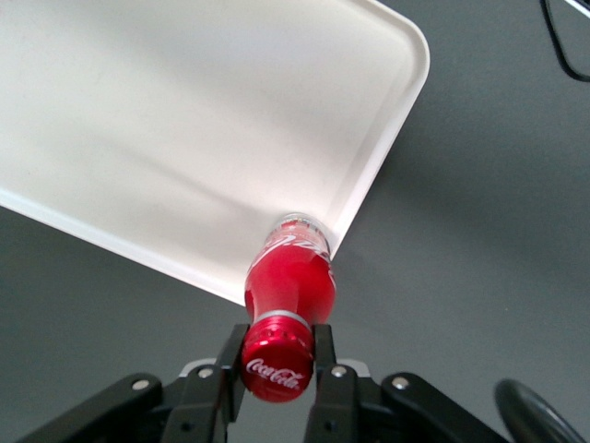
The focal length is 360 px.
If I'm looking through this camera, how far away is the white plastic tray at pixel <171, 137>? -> 28.3 centimeters.
